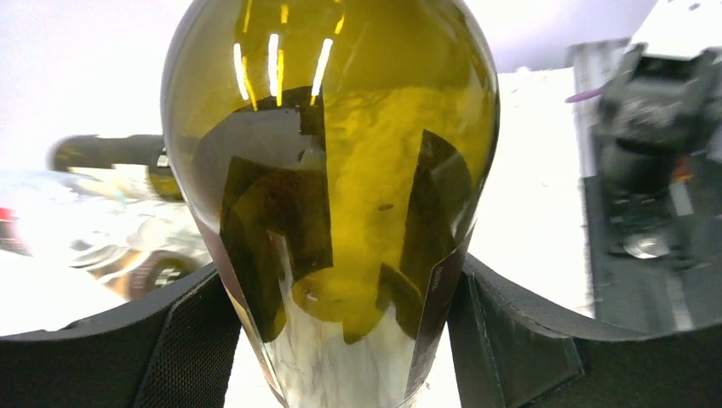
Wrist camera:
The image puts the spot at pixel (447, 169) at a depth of 7.3 centimetres.
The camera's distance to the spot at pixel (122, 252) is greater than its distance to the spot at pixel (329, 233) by 28.6 centimetres.
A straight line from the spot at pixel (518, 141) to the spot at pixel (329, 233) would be 48.4 centimetres long.
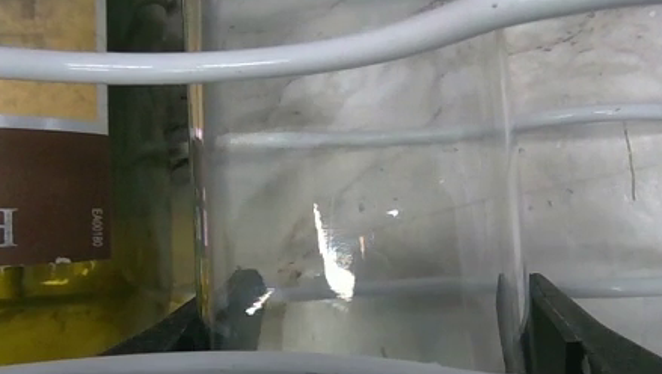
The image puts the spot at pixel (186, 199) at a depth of 18.6 centimetres.
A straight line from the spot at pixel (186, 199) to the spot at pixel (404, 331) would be 7.4 centimetres long.
